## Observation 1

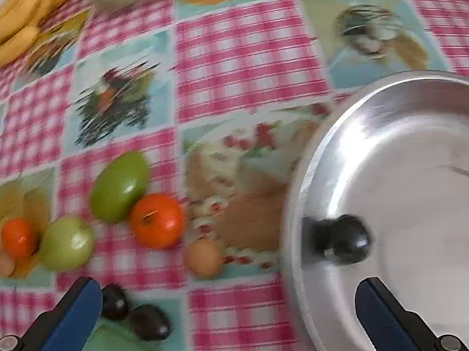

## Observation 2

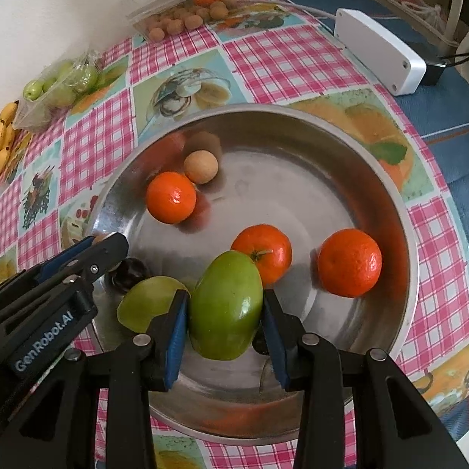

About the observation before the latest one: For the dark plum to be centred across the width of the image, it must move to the left.
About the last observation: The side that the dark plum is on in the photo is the left.
